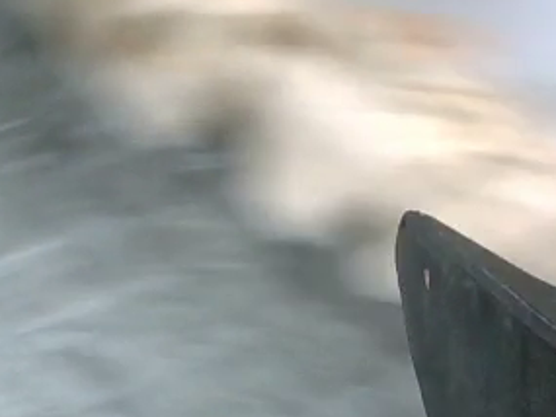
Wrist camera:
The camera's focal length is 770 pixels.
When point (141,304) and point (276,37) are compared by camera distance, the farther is point (141,304).
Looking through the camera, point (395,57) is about 8.4 inches away.
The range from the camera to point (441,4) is 8.0 inches.
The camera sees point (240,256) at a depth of 12.1 inches.
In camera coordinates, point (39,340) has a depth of 11.8 inches.
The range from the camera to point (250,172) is 12.2 inches.
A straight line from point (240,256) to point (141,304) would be 1.7 inches long.
